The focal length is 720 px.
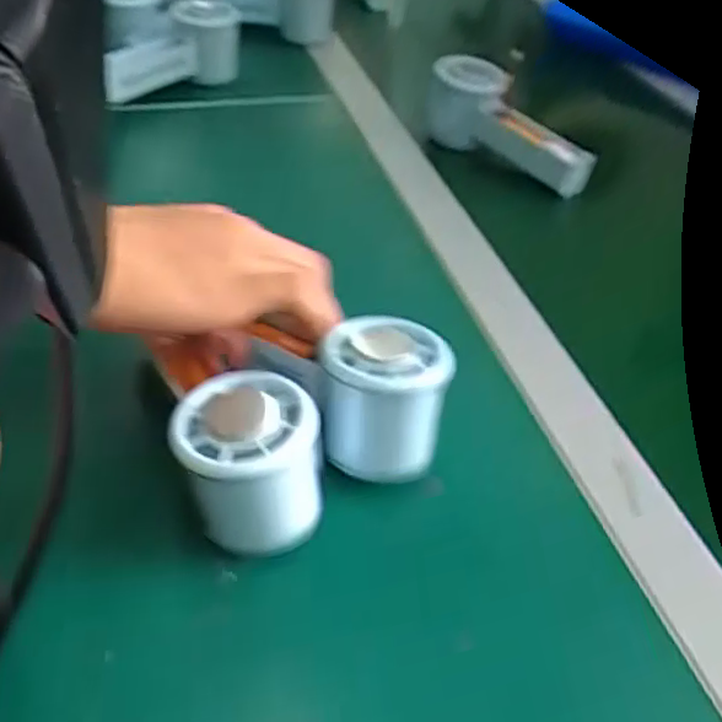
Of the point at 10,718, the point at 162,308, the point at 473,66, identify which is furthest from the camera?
the point at 473,66

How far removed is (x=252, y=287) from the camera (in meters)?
0.30

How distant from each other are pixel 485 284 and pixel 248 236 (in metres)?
0.39

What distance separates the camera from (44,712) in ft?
0.83

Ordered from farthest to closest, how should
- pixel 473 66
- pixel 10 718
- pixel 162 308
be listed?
1. pixel 473 66
2. pixel 162 308
3. pixel 10 718

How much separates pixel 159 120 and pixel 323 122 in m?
0.15

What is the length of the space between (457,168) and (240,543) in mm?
417

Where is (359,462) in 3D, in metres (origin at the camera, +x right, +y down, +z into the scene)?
(-0.001, 0.046, 0.331)

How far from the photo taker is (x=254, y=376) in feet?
1.01

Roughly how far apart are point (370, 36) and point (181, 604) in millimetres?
805

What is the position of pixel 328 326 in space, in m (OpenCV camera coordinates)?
(-0.015, -0.016, 0.333)

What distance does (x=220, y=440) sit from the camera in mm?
282

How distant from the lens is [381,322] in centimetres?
34.2

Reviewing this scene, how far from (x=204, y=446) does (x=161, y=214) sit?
0.354 feet

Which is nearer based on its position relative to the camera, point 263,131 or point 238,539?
point 238,539

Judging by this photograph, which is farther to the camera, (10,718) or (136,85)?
(136,85)

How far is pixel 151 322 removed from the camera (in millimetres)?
300

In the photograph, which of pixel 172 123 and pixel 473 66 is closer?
pixel 473 66

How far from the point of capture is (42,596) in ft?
0.92

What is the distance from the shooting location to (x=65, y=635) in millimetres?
271

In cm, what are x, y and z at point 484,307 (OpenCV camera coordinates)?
(11.7, -5.1, 68.8)

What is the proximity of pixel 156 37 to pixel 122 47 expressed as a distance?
0.03 metres

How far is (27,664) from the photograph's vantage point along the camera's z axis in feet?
0.85
